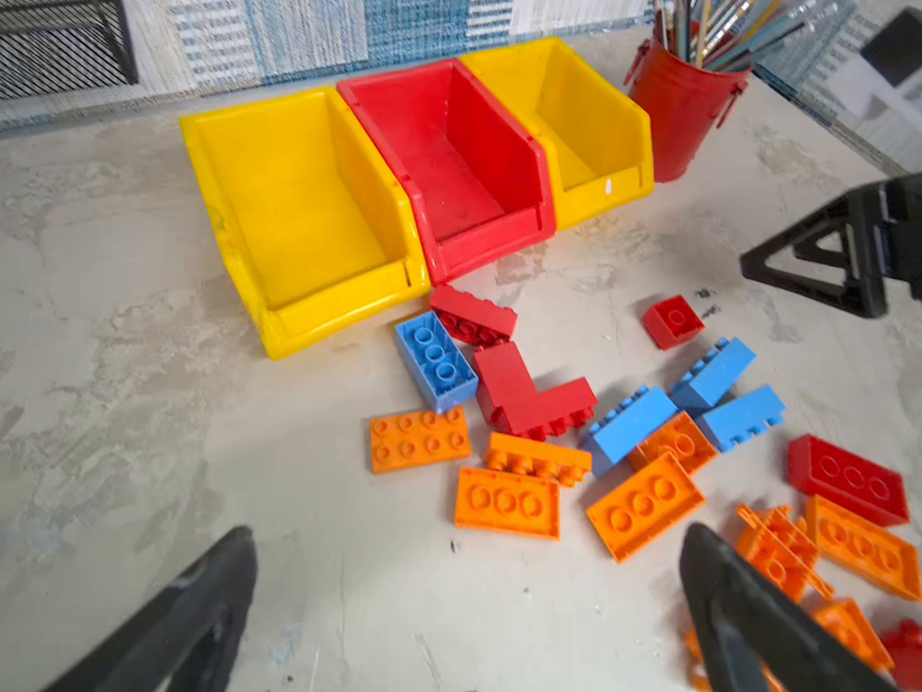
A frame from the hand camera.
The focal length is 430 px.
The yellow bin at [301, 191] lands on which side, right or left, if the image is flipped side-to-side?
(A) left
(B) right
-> B
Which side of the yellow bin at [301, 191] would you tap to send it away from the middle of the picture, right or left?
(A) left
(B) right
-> B
